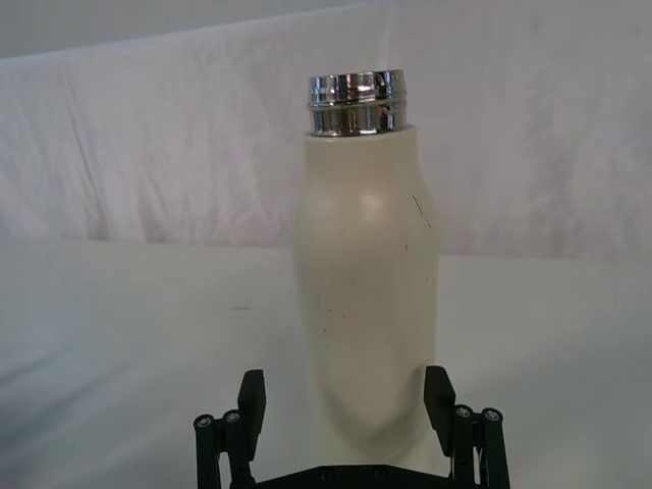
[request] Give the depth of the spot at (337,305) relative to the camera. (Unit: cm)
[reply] I'd say 17.3 centimeters.
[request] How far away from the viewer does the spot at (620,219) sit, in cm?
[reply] Somewhere near 50.1 centimeters.
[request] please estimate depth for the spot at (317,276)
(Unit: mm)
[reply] Around 174 millimeters.
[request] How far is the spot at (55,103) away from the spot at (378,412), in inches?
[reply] It comes to 30.1 inches.
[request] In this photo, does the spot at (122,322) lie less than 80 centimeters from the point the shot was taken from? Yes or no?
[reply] Yes
